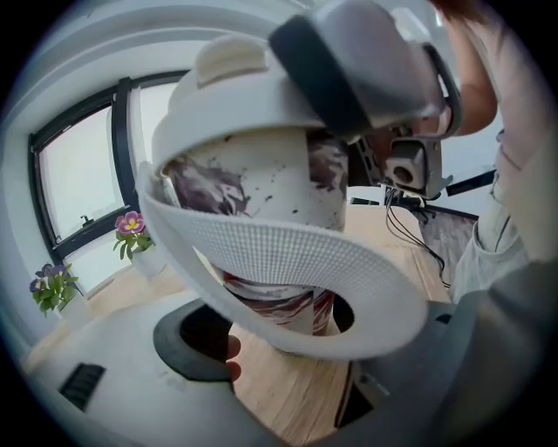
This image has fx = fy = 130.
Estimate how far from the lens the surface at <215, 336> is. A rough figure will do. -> ~3 in.
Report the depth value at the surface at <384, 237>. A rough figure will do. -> ~10 in.
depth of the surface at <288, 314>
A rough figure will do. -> ~3 in.
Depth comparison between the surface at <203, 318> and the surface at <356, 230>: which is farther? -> The surface at <356, 230>.
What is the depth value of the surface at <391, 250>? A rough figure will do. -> ~8 in.
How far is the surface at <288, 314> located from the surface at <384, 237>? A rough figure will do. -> ~11 in.
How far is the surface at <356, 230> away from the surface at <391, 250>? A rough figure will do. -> ~4 in.
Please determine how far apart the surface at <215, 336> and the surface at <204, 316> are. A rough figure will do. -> ~1 in.
